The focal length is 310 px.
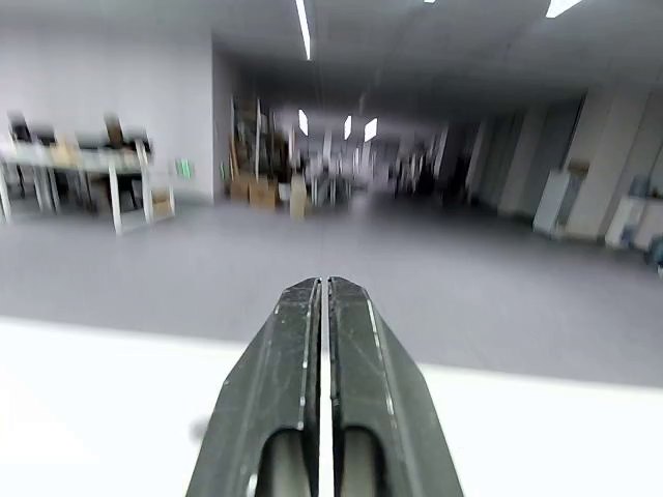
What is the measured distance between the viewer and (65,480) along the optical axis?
268 mm

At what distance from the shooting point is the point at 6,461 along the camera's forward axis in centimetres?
27.4

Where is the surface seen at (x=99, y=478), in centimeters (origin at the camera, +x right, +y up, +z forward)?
(-20.0, -18.5, 27.4)

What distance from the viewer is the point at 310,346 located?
0.067 m

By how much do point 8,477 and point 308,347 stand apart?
1.219 ft

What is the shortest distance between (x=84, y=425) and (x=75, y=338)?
18.8 cm

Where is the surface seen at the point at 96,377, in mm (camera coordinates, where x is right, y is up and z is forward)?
(-286, -135, 392)

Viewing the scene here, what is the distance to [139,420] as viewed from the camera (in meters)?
0.339

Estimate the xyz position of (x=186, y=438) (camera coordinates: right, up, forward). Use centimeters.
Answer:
(-14.4, -17.5, 32.5)

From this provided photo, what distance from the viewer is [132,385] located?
0.386m

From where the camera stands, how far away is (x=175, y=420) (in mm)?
344

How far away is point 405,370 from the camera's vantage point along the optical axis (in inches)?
2.48

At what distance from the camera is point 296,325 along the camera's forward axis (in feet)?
0.236

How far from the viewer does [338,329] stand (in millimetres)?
70
